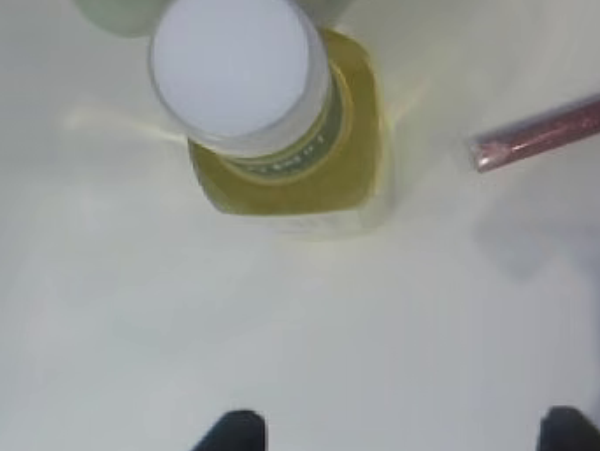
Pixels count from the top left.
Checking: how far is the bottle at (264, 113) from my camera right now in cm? 20
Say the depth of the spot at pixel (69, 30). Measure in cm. 42
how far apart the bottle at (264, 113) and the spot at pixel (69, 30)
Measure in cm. 25
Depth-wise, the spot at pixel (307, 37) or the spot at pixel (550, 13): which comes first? spot at pixel (307, 37)
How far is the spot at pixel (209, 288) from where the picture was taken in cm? 41
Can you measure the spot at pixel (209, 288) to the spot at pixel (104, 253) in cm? 5
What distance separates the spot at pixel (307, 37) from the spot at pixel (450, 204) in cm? 21
